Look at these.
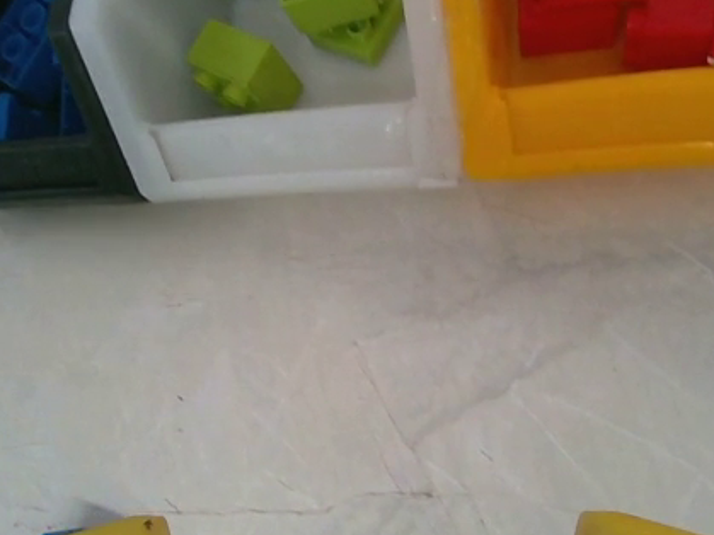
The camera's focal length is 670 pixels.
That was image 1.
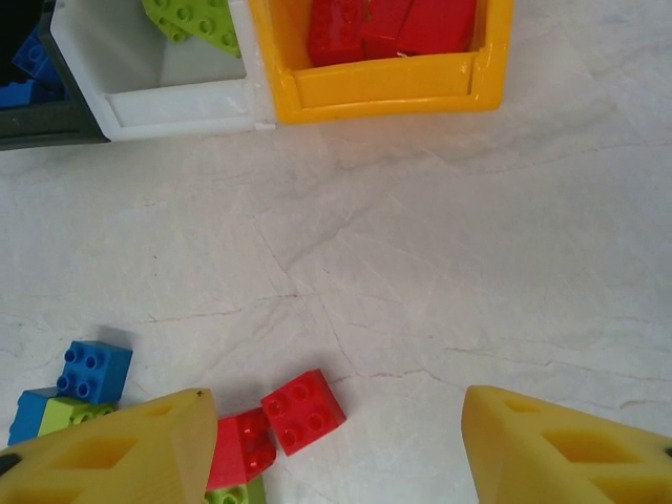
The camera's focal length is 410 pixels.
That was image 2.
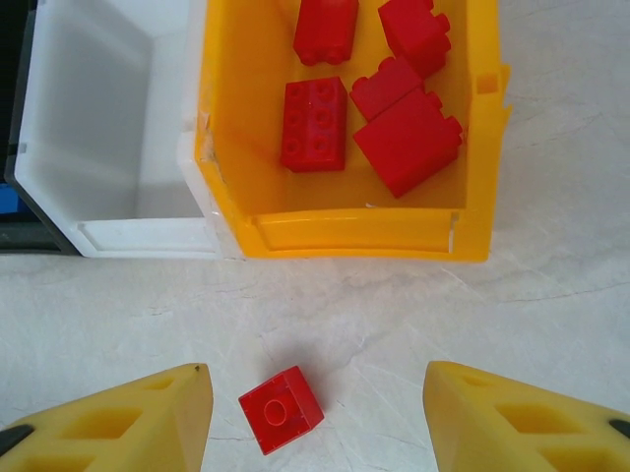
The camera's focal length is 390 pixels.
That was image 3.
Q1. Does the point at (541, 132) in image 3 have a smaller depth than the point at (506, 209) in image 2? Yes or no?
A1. Yes.

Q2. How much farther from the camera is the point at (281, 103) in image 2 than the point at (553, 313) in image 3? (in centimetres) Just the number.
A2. 4.8

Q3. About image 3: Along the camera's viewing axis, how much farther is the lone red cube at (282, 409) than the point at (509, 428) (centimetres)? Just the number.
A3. 13.8

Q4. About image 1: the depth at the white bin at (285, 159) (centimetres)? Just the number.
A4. 22.8

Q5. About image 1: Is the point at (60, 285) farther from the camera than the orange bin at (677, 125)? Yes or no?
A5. Yes.

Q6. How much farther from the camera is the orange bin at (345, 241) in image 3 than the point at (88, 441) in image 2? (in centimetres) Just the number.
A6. 11.6

